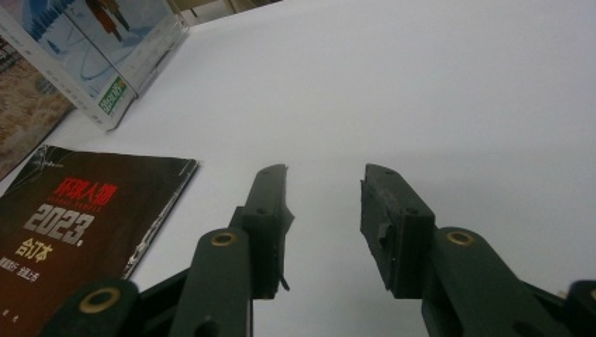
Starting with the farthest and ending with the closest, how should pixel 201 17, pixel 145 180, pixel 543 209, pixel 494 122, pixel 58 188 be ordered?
pixel 201 17
pixel 58 188
pixel 145 180
pixel 494 122
pixel 543 209

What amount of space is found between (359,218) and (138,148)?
210mm

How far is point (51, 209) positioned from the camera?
24.7cm

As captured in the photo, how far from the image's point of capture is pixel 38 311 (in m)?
0.18

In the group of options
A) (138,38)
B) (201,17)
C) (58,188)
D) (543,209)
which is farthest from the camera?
(201,17)

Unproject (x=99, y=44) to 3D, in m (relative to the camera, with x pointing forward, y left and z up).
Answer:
(0.293, 0.192, 0.121)

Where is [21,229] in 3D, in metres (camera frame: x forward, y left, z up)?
(0.243, 0.221, -0.049)

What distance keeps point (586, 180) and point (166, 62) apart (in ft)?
1.28

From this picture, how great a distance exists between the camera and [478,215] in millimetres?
134

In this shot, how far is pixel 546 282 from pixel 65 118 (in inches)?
18.36

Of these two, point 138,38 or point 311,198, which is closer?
point 311,198

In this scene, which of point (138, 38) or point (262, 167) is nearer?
point (262, 167)

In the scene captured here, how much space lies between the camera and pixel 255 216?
0.245 ft

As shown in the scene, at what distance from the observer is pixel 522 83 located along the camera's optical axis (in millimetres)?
170

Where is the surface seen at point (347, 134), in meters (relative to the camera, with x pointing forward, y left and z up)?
(0.192, -0.032, 0.022)

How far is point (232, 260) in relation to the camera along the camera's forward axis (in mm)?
63

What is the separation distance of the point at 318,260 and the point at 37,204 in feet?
0.85

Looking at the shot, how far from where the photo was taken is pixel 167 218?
0.656 ft

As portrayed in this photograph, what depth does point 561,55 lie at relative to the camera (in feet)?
0.57

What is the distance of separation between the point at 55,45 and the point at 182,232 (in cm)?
20.5

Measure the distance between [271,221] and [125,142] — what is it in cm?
25.9

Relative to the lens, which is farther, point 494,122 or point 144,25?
point 144,25

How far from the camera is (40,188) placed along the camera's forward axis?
0.899 ft
